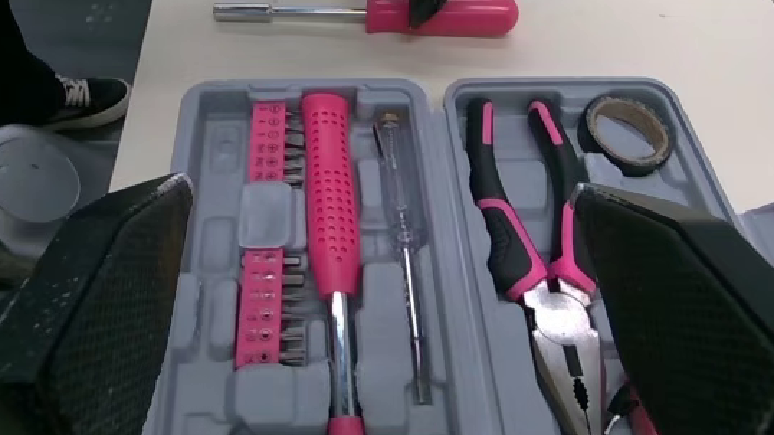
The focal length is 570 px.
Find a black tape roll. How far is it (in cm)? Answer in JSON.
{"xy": [635, 113], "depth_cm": 28.5}
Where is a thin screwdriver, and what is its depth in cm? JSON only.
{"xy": [468, 15], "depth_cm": 32.0}
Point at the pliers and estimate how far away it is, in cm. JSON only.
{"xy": [554, 290], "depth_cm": 23.1}
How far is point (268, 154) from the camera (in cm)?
26.4
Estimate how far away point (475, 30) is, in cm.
32.3
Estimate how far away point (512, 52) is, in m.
0.321
